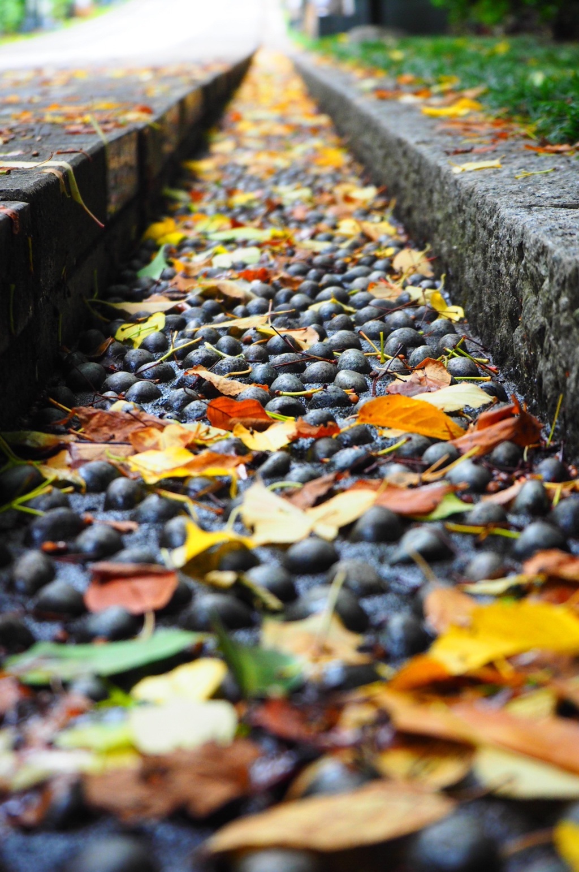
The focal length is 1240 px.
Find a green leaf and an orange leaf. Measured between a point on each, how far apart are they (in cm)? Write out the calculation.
Green leaf: at (260, 668), depth ~ 57.9 cm
Orange leaf: at (410, 417), depth ~ 82.0 cm
Gap across the image ~ 15.2 cm
Depth gap = 82.0 - 57.9 = 24.1 cm
Distance = sqrt(gap across the image**2 + depth gap**2) = sqrt(15.2**2 + 24.1**2) = 28.5 cm
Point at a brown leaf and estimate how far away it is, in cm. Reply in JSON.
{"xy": [337, 819], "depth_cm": 50.4}
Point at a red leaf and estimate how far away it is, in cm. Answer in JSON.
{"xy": [130, 587], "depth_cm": 65.2}
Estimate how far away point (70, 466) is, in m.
0.786
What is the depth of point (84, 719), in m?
0.568
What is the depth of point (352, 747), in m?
0.544
